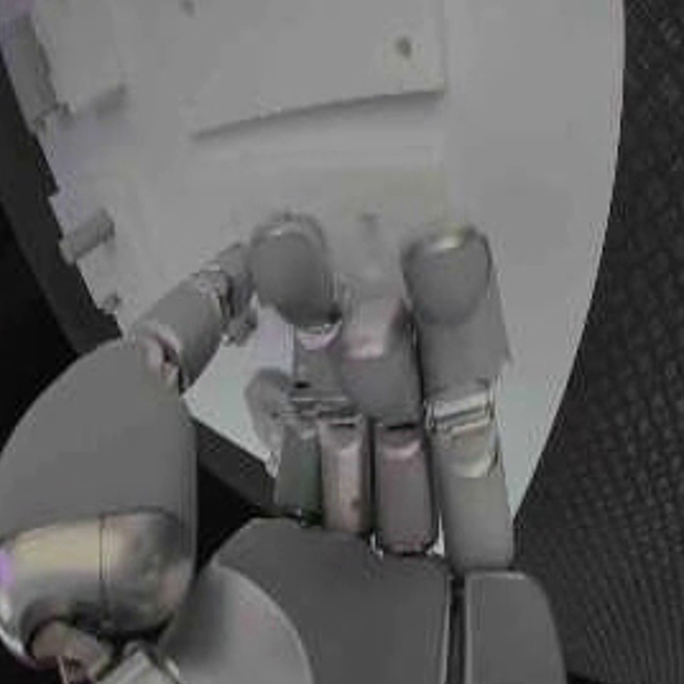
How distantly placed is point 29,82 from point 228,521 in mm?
771

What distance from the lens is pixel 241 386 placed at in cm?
24.7

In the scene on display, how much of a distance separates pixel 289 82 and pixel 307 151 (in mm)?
21

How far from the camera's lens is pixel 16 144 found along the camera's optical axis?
9.37 inches

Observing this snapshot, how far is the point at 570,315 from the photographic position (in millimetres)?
112

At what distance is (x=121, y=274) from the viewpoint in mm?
222

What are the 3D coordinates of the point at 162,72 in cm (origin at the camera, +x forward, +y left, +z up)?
(11.9, 7.3, 9.4)

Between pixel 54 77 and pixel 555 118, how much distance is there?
0.791 ft

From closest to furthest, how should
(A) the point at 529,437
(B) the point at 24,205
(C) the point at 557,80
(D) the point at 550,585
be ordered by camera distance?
(C) the point at 557,80 → (A) the point at 529,437 → (D) the point at 550,585 → (B) the point at 24,205

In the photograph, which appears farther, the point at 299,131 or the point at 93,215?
the point at 93,215

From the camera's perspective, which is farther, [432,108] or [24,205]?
[24,205]

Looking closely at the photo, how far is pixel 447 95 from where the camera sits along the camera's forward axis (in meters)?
0.09

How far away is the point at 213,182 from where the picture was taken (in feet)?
0.47

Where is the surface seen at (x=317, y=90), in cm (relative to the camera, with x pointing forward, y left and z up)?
(10.0, 0.5, 6.4)

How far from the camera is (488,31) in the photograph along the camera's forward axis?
0.258ft

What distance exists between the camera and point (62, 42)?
0.380 feet

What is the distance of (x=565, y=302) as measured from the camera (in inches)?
4.37

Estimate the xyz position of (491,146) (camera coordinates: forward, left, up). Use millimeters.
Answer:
(96, -46, 45)

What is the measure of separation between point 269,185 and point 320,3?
61mm

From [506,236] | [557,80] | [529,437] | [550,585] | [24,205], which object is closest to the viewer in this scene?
[557,80]

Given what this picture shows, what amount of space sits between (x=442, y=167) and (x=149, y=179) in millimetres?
150

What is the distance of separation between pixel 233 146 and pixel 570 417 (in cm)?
17.0

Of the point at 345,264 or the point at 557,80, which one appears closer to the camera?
the point at 557,80
